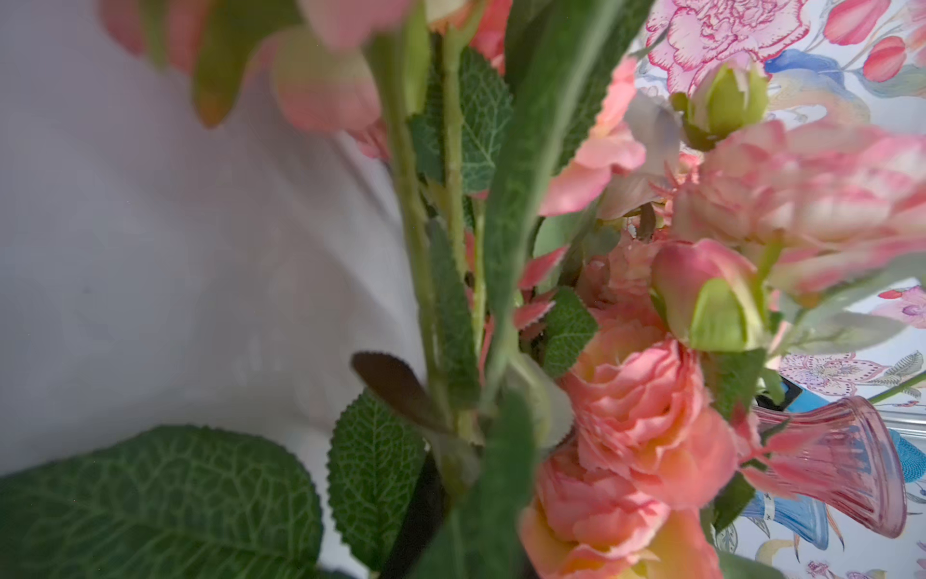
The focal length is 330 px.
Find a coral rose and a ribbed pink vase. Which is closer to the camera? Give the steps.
Coral rose: at (821, 187), depth: about 8.2 cm
Ribbed pink vase: at (844, 471), depth: about 25.2 cm
Depths: 8.2 < 25.2
Answer: coral rose
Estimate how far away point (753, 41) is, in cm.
32.6
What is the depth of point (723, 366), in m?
0.10
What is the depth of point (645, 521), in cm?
9.6
